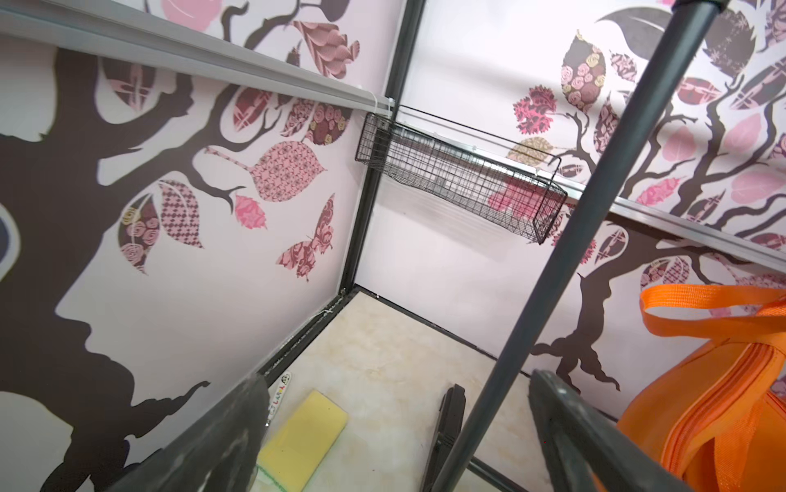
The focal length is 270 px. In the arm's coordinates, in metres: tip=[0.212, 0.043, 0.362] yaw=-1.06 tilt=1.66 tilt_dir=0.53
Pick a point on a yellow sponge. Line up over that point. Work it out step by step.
Yellow sponge: pixel (302, 438)
Spot straight below the gripper: below the picture
Gap right in the picture ≈ -0.043 m
Gap up in the picture ≈ 0.195 m
Picture right, in the arm's axes = (cos(yaw), sin(yaw)) = (cos(-1.06), sin(-1.06)) = (0.489, -0.872)
Picture up, in the arm's axes = (-sin(yaw), cos(yaw)) = (0.872, 0.489)
Move = gap right × picture right + gap up × picture up = -0.043 × (0.489, -0.872) + 0.195 × (0.872, 0.489) = (0.149, 0.133) m
Goal = tip + move = (0.212, 0.043) + (0.149, 0.133) = (0.361, 0.176) m
Length of the move = √(0.149² + 0.133²) = 0.200 m
Lined up before moving (within 0.02 m)? 0.200 ≥ 0.02, so no
